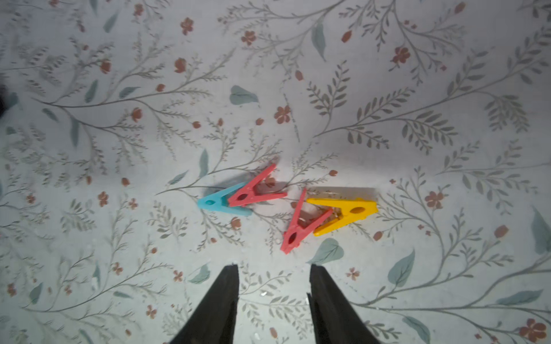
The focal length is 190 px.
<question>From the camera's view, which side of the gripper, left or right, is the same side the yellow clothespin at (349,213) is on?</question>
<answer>right</answer>
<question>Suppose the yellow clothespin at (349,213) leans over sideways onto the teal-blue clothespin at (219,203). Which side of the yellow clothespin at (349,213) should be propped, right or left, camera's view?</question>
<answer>left</answer>
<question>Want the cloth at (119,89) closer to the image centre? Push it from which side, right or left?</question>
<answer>left</answer>
